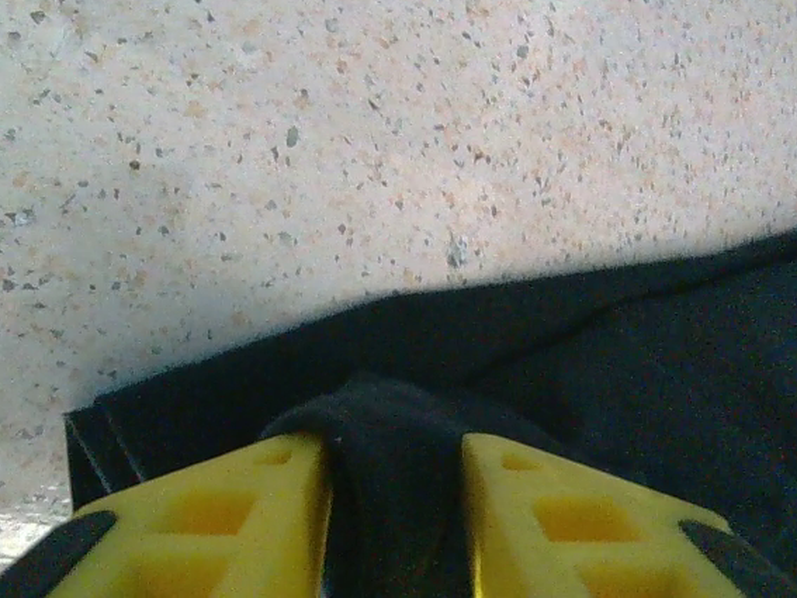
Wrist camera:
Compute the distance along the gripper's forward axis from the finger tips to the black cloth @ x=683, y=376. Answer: 10.1cm
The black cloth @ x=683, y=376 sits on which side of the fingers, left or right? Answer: right
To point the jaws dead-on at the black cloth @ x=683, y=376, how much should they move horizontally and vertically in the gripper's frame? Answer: right: 11.1cm and down: 6.3cm
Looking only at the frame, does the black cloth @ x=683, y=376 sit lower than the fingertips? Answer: no
